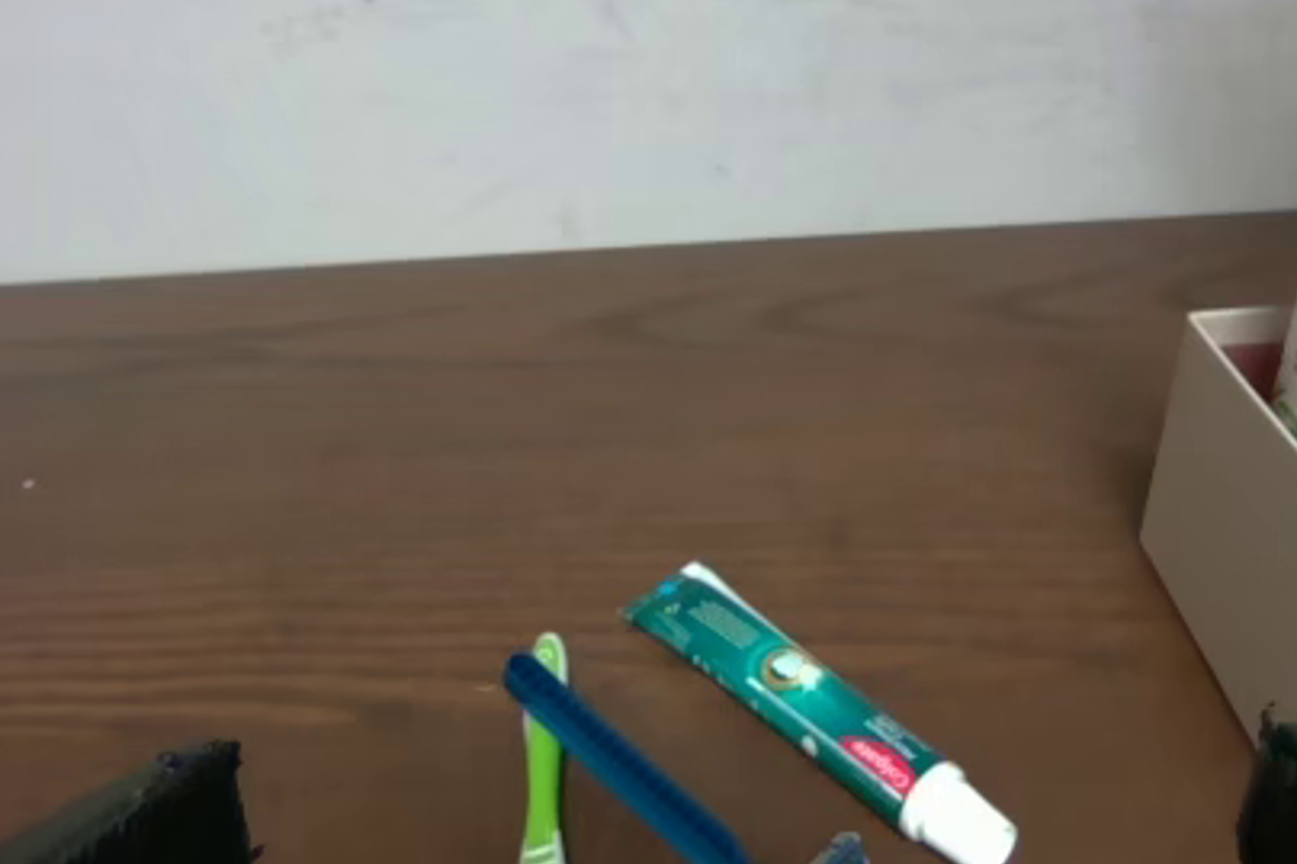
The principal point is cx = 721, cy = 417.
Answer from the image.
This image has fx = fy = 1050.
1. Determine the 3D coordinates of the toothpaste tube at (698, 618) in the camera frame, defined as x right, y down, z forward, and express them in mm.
(-8, 63, 327)
